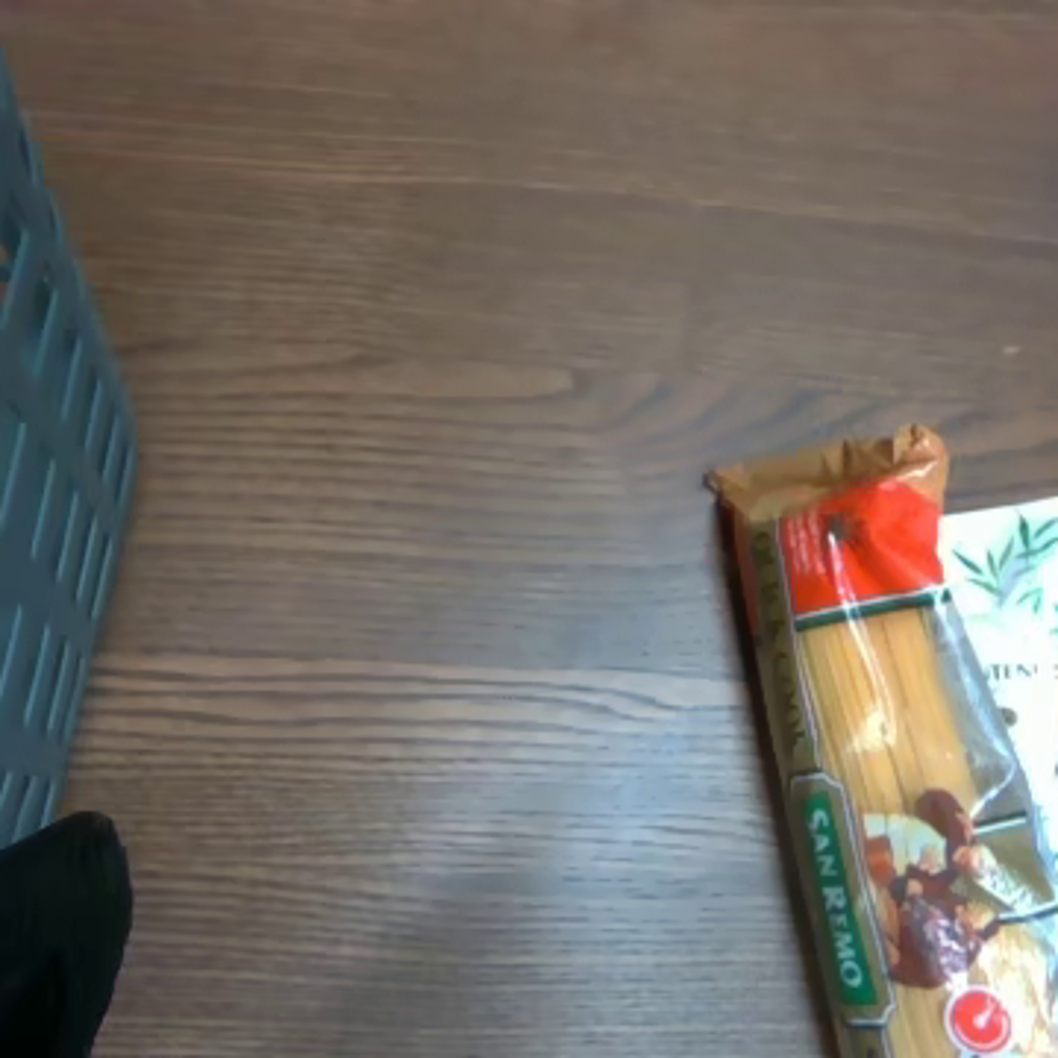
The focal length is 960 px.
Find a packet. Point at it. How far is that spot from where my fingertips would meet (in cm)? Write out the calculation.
Where the fingertips would meet: at (603, 870), depth ≈ 9.5 cm
Packet: at (918, 841), depth ≈ 31.1 cm
Ahead = object depth - fingertip depth = 31.1 - 9.5 = 21.6 cm
Right of the fingertips ≈ 10.1 cm
Down from the fingertips ≈ 6.8 cm
Straight-line distance = √(ahead² + right² + down²) = √(21.6² + 10.1² + 6.8²) = 24.8 cm
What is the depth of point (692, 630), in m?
0.367
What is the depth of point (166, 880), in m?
0.312
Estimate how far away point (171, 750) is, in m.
0.324
